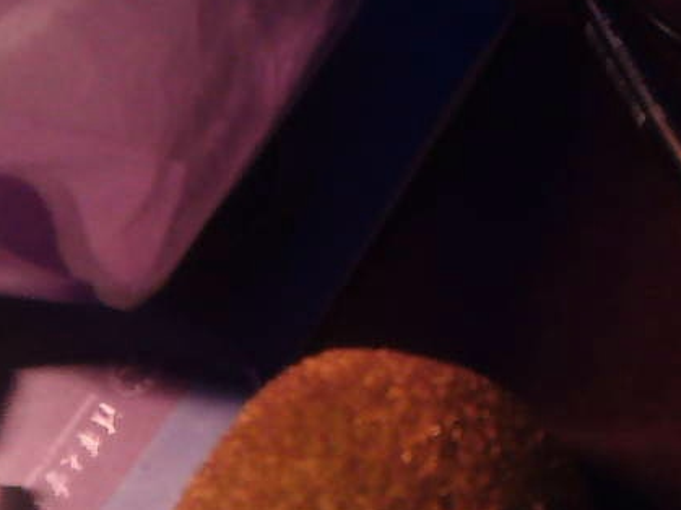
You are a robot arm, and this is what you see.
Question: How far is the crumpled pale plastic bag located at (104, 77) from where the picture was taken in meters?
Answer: 0.106 m.

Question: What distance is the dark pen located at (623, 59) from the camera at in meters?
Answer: 0.159 m.

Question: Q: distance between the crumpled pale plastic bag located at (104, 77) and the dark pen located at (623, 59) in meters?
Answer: 0.110 m.

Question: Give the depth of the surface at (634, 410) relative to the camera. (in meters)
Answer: 0.129 m.

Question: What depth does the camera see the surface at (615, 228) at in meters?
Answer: 0.147 m.

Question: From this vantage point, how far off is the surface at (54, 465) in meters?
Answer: 0.147 m.

